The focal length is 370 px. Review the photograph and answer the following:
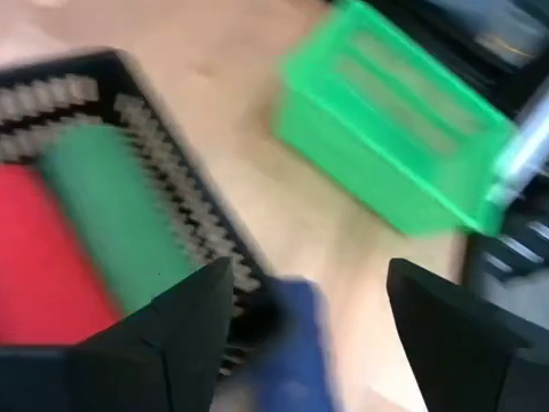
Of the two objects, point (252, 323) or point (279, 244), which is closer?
point (252, 323)

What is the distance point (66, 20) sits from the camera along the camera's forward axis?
0.233 m

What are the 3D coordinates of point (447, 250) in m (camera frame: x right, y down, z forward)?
(0.129, 0.033, 0.276)

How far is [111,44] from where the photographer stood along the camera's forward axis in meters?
0.238

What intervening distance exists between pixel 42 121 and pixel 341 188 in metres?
0.181

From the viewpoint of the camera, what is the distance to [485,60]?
0.367 meters

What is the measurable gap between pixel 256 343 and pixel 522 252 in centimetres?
46.0

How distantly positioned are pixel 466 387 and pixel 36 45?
26.6cm

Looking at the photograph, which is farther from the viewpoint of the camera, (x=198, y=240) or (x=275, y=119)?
(x=275, y=119)

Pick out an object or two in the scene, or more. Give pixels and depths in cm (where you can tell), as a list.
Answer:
- red roll [7,252]: 14.4 cm
- blue roll [299,332]
- green roll [116,223]: 16.6 cm

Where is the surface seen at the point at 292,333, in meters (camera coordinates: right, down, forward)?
(0.007, 0.050, 0.146)

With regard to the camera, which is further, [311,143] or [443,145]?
[443,145]

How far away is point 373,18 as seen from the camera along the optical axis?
26.4cm

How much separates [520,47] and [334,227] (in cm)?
27.4

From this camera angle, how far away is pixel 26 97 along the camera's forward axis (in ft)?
0.526

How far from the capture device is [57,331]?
14.0cm

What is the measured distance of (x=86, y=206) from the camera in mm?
166

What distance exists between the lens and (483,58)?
14.50 inches
